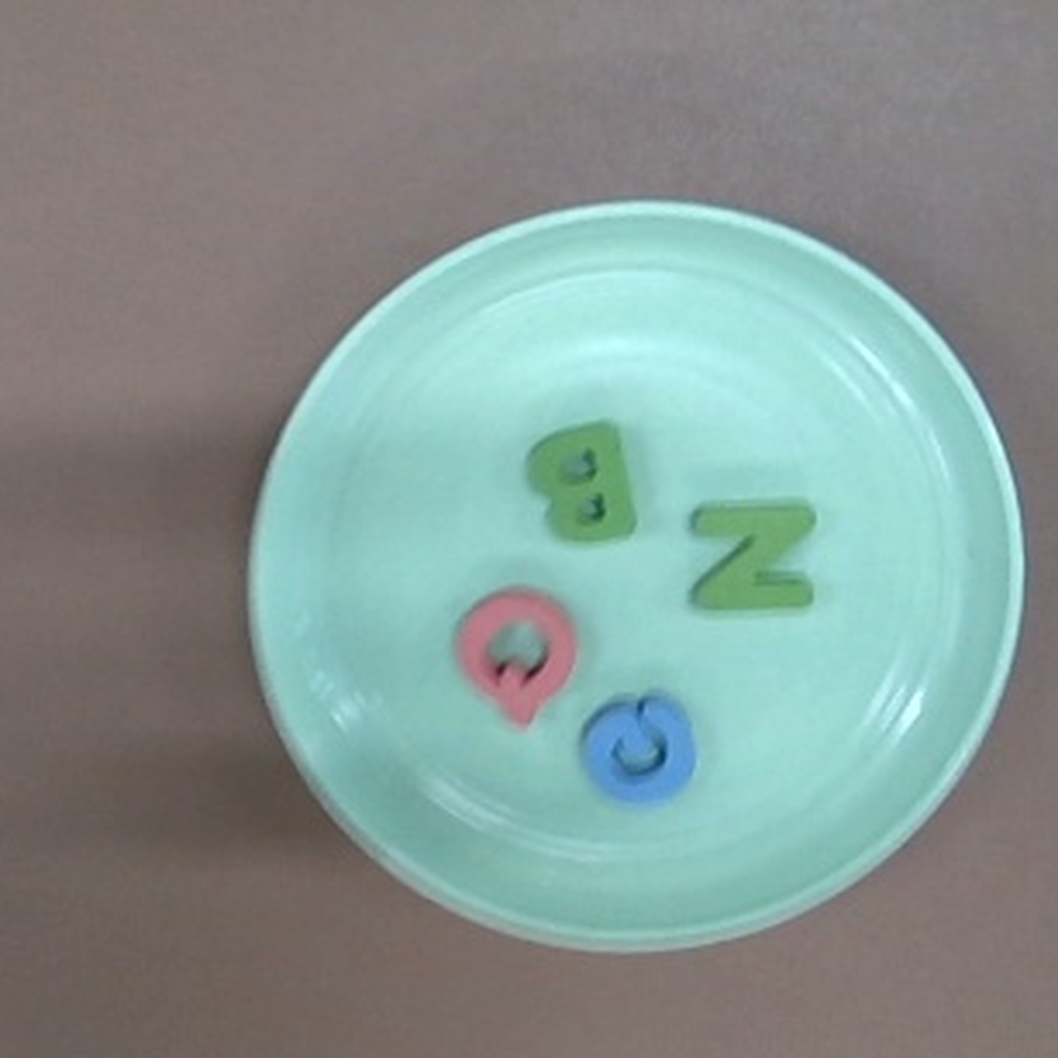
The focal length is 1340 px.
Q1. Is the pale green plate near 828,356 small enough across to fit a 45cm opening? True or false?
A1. true

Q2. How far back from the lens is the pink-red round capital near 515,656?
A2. It's roughly 36.8cm from the lens.

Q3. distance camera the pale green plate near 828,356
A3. Estimated at 33.6cm.

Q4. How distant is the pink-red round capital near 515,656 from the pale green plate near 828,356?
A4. Close to 11.3cm.

